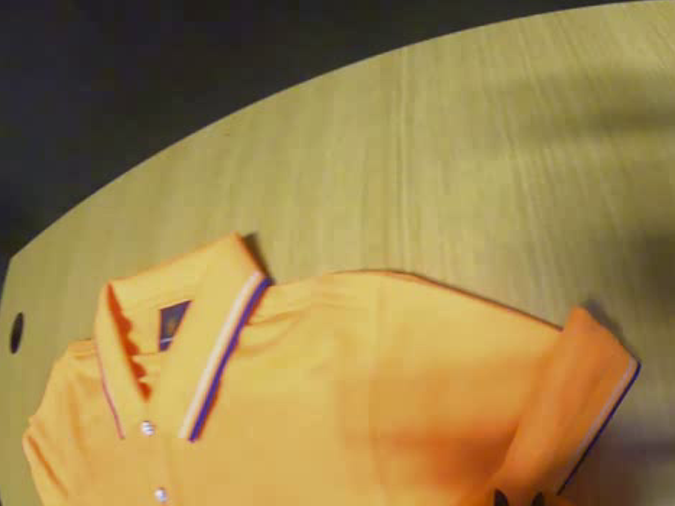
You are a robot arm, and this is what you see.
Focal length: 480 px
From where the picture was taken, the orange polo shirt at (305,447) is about 18.2 centimetres away.
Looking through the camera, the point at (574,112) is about 19.6 centimetres away.
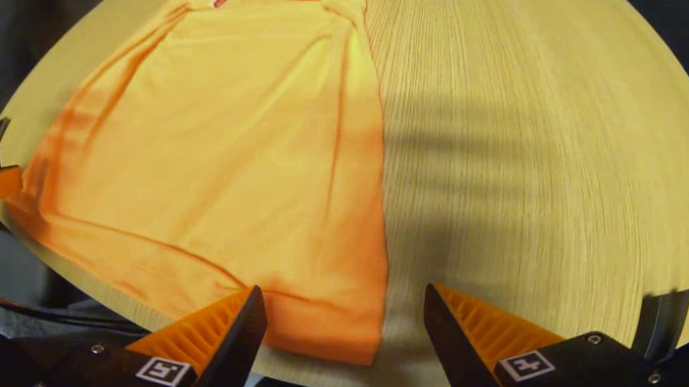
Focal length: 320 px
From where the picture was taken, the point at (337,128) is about 19.6 centimetres away.
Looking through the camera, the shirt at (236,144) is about 19.8 centimetres away.
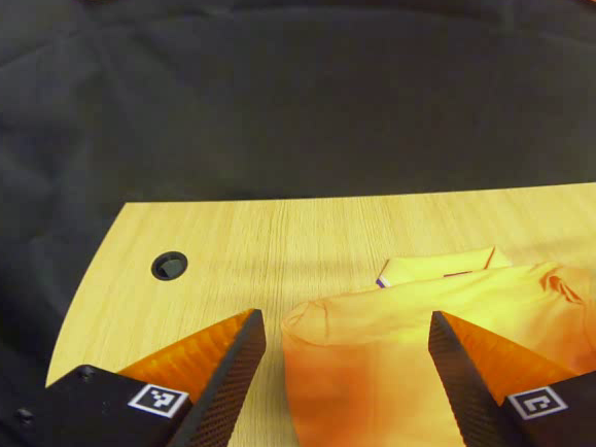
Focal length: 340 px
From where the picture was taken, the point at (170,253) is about 46.8 centimetres away.
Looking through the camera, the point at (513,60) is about 29.5 centimetres away.
